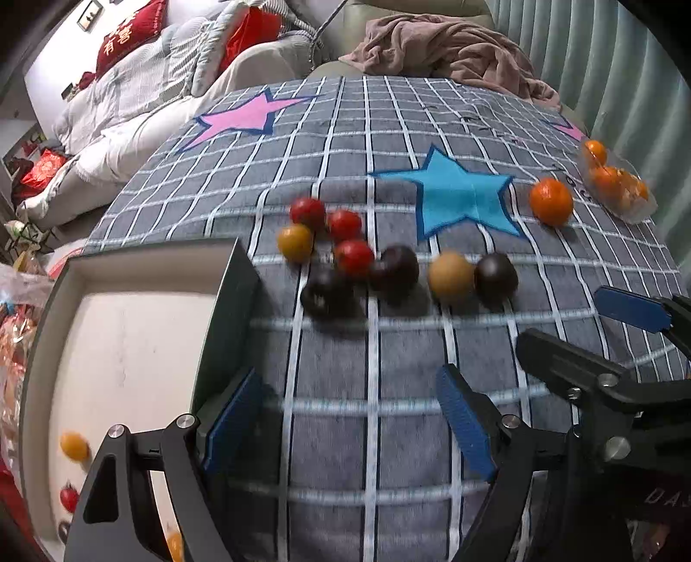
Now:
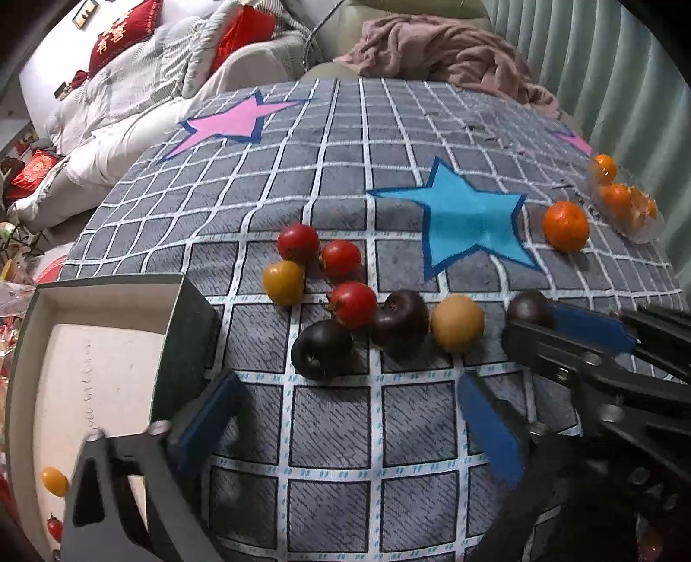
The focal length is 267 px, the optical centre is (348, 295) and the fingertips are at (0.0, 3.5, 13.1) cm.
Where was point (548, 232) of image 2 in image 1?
[534, 207]
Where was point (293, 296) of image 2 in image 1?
[302, 253]
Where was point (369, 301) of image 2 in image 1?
[367, 255]
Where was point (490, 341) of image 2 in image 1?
[476, 295]
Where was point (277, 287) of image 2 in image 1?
[288, 246]
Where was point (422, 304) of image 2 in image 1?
[413, 257]
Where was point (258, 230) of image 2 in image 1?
[272, 204]
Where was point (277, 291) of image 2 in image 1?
[288, 249]
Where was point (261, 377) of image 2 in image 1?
[273, 322]
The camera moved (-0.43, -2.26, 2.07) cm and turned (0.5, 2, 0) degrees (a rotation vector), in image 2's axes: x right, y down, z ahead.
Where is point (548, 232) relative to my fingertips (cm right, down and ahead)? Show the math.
Same point in image 1: (534, 207)
Lens distortion: too large to triangulate
Depth ≈ 15.0 cm
Right of the camera ≈ 14.5 cm
Down from the camera ≈ -4.6 cm
Offset = (right, down, depth) - fingertips = (14.5, -4.6, 15.0) - (0.0, 3.5, 13.1) = (14.5, -8.1, 1.9) cm
Between the fingers? no
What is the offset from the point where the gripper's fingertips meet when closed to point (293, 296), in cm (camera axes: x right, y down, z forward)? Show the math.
Same point in image 1: (302, 253)
Lens distortion: small
Corrected for the turn = (302, 253) rotated by (-0.5, -2, 0) degrees = (292, 255)
Disparity in y = 255 - 296 = -41 px
Pixels from centre = 255 - 295 = -40 px
Depth = (focal length * move down - pixels from centre * move ahead) / disparity = (267 * (-2.26) - (-40) * 2.07) / (-41) = (-603.42 - (-82.8)) / (-41) = -520.62 / (-41) = 12.7 cm
Right of the camera = (x - centre x) * depth / focal length = (293 - 348) * 12.7 / 267 = -2.6 cm
Down from the camera = (y - centre y) * depth / focal length = (296 - 295) * 12.7 / 267 = 0.0 cm
Offset = (right, down, depth) - fingertips = (-2.6, 0.0, 12.7) - (0.0, 3.5, 13.1) = (-2.6, -3.5, -0.4) cm
Between the fingers? no
